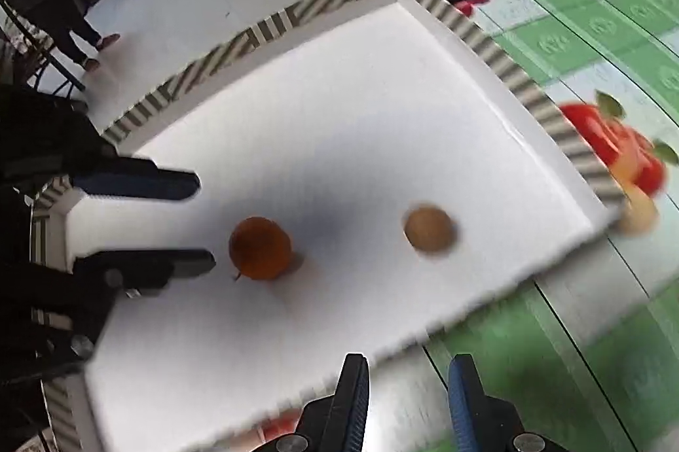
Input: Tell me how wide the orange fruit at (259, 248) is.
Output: about 33 millimeters
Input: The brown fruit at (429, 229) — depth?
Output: about 181 millimeters
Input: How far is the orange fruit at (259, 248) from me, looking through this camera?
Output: about 181 millimeters
